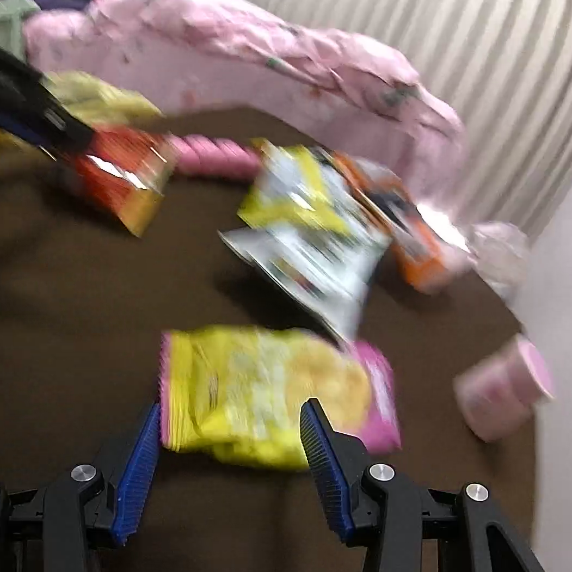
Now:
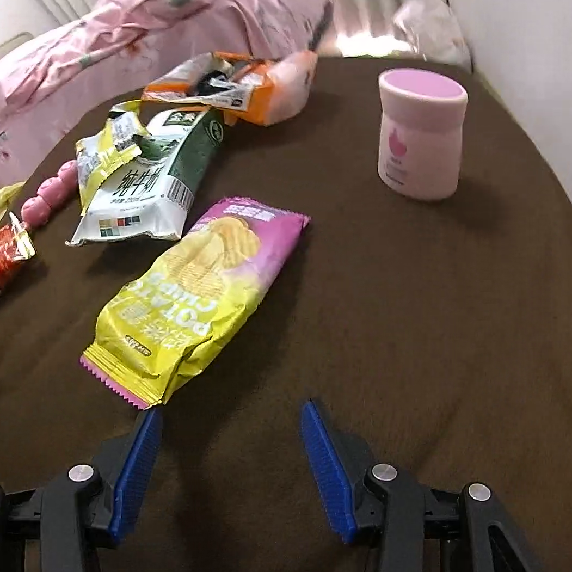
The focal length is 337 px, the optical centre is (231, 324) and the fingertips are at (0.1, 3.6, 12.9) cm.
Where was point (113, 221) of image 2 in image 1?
[292, 271]
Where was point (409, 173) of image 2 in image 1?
[486, 415]
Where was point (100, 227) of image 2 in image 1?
[273, 262]
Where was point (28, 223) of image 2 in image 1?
[174, 167]
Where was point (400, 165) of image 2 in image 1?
[486, 407]
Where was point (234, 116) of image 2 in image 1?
[397, 258]
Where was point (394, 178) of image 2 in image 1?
[472, 409]
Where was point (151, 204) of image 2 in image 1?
[338, 294]
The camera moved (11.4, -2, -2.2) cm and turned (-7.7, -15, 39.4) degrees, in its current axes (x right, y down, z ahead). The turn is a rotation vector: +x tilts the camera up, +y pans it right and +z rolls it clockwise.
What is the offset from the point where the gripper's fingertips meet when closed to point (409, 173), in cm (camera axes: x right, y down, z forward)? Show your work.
Match in image 1: (486, 415)
Lens distortion: too large to triangulate
Depth: about 15.2 cm
Right of the camera: about 9.7 cm
Down from the camera: about -8.2 cm
Offset = (right, down, depth) - fingertips = (9.7, -8.2, 15.2) - (0.1, 3.6, 12.9) = (9.6, -11.8, 2.3) cm
Between the fingers? no
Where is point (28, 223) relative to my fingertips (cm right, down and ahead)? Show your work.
Match in image 1: (174, 167)
Lens distortion: too large to triangulate
Depth: about 25.1 cm
Right of the camera: about -18.1 cm
Down from the camera: about -9.0 cm
Offset = (right, down, depth) - fingertips = (-18.1, -9.0, 25.1) - (0.1, 3.6, 12.9) = (-18.2, -12.6, 12.2) cm
Between the fingers? no
